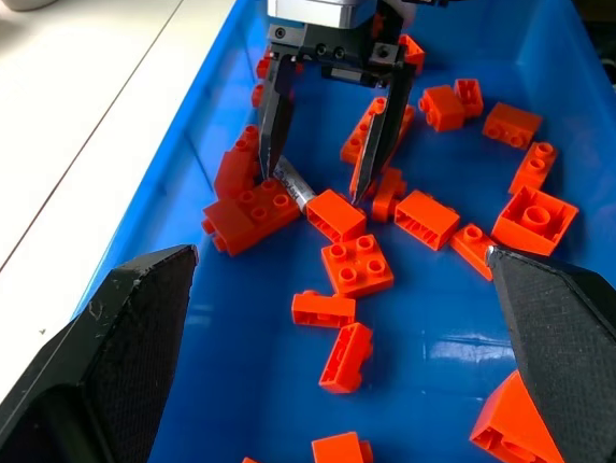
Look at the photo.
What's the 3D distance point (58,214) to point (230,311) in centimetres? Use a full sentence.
The Euclidean distance from point (58,214) to point (230,311) measures 14 centimetres.
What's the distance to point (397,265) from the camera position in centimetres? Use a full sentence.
The depth of point (397,265) is 23 centimetres.
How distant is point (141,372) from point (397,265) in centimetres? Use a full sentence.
Point (397,265) and point (141,372) sit about 17 centimetres from each other.
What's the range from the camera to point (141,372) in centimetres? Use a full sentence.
From the lens, point (141,372) is about 7 centimetres away.
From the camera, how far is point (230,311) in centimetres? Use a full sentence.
The range from the camera to point (230,311) is 22 centimetres.
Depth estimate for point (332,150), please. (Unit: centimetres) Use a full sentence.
Measured from the camera, point (332,150) is 28 centimetres away.
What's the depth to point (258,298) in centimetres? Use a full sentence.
The distance from the camera to point (258,298) is 22 centimetres.
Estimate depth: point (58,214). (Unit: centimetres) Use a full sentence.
Point (58,214) has a depth from the camera of 27 centimetres.
